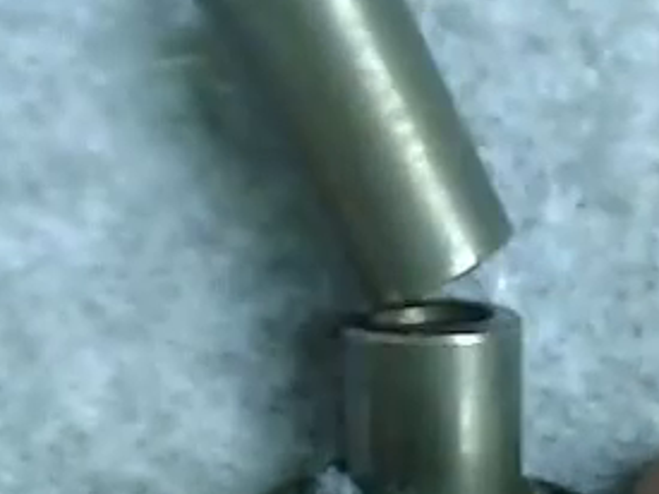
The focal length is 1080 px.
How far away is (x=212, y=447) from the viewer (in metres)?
0.120

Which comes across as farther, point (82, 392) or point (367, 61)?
point (82, 392)

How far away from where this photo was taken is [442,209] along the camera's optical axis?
0.098m

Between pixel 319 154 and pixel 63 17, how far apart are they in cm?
3.2

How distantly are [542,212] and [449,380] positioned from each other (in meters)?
0.024

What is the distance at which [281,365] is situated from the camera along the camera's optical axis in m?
0.118

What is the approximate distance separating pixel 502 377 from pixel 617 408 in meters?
0.022

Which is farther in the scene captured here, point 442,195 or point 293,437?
point 293,437

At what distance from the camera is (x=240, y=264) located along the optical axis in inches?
4.57

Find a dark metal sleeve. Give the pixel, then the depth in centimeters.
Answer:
(430, 447), 9.9 centimeters

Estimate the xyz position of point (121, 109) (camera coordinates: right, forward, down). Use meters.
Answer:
(-0.021, 0.114, -0.014)

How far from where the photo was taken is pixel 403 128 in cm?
9.8

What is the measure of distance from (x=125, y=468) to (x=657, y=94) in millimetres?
69

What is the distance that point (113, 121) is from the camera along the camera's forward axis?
115 millimetres

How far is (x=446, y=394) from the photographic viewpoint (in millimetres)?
98

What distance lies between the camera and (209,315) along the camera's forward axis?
0.117 m

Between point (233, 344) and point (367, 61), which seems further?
point (233, 344)

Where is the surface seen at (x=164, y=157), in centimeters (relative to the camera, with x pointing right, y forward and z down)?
(-1.7, 11.5, -0.9)
